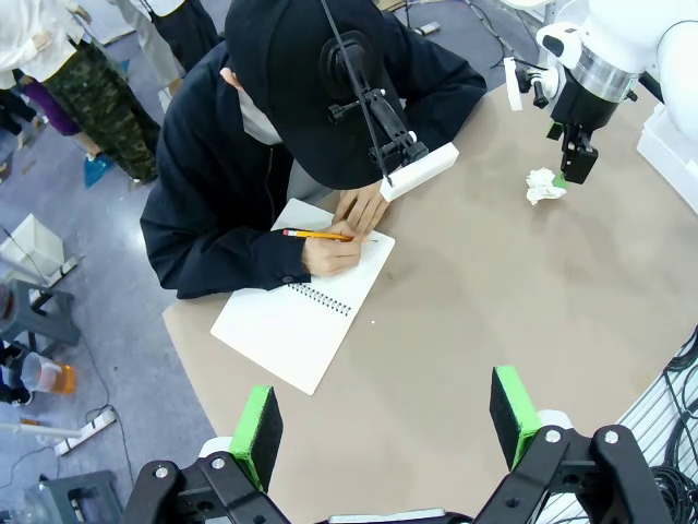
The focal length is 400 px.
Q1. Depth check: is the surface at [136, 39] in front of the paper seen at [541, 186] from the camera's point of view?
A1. Nope

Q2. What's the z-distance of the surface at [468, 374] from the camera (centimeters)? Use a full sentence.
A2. The surface at [468, 374] lies at roughly 54.0 centimeters from the camera.

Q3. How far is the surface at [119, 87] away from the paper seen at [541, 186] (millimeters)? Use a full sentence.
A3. A straight line from the surface at [119, 87] to the paper seen at [541, 186] would be 1795 millimeters long.

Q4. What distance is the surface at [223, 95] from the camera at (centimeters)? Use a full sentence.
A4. From the lens, the surface at [223, 95] is about 52.7 centimeters away.

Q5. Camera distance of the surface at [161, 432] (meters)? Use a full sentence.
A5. Along the camera's viewing axis, the surface at [161, 432] is 1.490 meters out.

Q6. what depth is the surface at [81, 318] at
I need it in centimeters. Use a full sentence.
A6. In camera coordinates, the surface at [81, 318] has a depth of 179.0 centimeters.

